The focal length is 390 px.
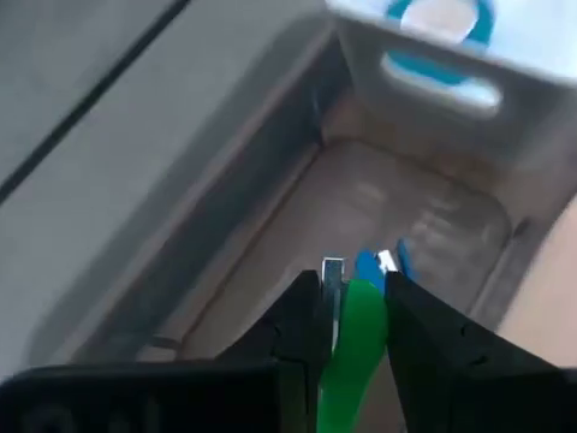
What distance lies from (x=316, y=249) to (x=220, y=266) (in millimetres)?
55

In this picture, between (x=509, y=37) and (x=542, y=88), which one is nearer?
(x=542, y=88)

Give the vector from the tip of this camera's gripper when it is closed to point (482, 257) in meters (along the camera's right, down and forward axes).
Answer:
(0.078, 0.001, 0.081)

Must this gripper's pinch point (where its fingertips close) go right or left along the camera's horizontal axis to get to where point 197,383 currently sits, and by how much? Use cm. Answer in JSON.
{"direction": "left", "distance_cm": 2.8}

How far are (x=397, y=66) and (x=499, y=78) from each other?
0.049m

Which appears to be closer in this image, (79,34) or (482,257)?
(482,257)

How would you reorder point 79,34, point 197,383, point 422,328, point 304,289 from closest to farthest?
point 197,383, point 422,328, point 304,289, point 79,34

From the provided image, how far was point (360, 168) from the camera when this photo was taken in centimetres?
22.6

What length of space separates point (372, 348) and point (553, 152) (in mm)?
161

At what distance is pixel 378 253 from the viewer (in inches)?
8.02

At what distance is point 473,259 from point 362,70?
0.363 feet

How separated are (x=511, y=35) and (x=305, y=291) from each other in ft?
0.785

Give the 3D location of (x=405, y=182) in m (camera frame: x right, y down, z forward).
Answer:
(0.066, -0.019, 0.215)

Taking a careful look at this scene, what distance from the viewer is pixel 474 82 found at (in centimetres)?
16.1

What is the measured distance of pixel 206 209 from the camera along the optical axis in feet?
0.647

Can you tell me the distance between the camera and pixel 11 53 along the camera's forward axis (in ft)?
6.169

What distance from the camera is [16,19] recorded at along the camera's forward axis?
6.498 feet

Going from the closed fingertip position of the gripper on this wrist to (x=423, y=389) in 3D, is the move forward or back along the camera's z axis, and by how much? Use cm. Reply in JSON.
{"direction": "back", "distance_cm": 3.9}

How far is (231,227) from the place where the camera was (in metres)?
0.221

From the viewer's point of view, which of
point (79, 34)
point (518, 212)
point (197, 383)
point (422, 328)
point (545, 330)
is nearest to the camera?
point (197, 383)

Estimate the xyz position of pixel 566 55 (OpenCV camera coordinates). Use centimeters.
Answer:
(16.7, -9.7, 21.9)

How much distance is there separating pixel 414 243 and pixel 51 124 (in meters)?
1.777

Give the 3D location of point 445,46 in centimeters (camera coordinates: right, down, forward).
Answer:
(6.2, -6.7, 14.8)

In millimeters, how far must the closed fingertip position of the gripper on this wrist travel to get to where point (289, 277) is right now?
107

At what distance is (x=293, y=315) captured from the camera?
0.076 metres

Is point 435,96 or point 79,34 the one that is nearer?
point 435,96

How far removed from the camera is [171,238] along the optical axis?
0.615 ft
